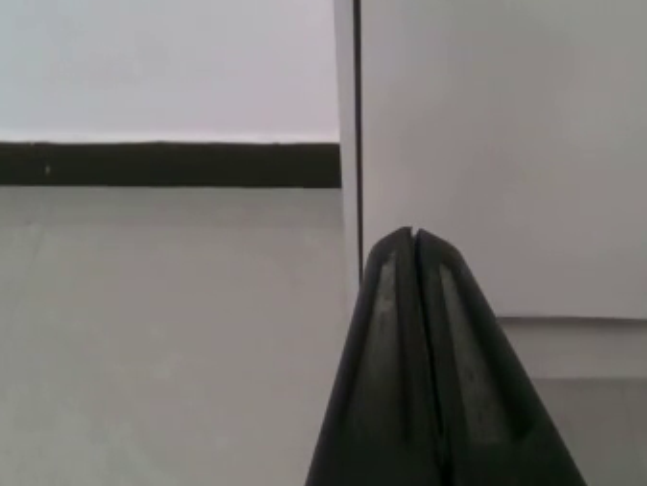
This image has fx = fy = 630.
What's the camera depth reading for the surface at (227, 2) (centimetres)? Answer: It's 54.3 centimetres away.
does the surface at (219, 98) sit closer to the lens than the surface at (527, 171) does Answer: no
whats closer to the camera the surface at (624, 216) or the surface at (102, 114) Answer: The surface at (624, 216) is closer to the camera.
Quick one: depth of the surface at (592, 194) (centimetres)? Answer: The camera is 36.4 centimetres from the surface at (592, 194).
